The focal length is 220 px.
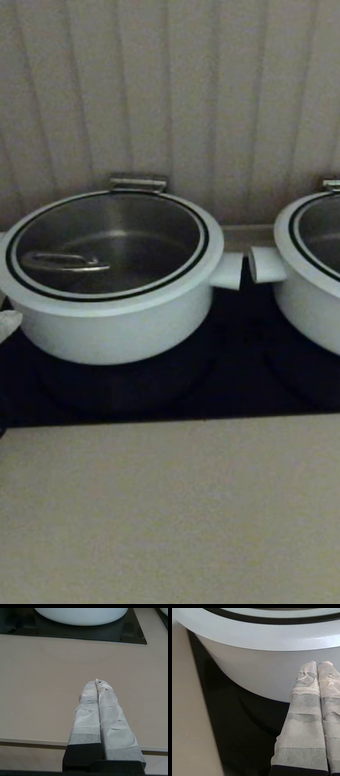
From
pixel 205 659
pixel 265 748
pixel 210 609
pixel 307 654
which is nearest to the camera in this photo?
pixel 307 654

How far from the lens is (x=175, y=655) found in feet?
1.239

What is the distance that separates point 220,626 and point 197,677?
0.551 ft

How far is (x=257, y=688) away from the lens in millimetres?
259

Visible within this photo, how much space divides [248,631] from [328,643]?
0.200ft

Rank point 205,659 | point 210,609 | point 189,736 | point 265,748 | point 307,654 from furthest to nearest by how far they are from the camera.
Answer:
point 205,659, point 189,736, point 265,748, point 210,609, point 307,654

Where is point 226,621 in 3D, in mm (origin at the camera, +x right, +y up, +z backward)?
(-23, 57, -185)

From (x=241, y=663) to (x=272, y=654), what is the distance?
47mm

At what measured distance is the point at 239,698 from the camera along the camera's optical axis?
0.295 m

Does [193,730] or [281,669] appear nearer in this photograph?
[281,669]

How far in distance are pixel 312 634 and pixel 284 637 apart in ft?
0.067

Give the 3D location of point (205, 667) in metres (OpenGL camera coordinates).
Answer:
(-0.072, 0.037, -0.343)

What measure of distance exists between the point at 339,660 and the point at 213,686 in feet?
0.619

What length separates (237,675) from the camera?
26.1 cm

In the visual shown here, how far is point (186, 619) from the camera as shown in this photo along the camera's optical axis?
0.698ft

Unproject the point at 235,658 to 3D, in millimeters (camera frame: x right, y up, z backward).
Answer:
(-19, 32, -220)

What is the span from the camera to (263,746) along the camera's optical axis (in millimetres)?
254

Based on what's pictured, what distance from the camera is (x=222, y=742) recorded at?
27.2cm

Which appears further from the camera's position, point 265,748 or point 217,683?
point 217,683

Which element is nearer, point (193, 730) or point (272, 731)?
point (272, 731)

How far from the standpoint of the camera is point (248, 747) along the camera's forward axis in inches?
10.18

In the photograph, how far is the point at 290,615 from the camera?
16.7 cm

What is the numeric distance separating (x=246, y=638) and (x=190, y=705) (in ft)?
0.574
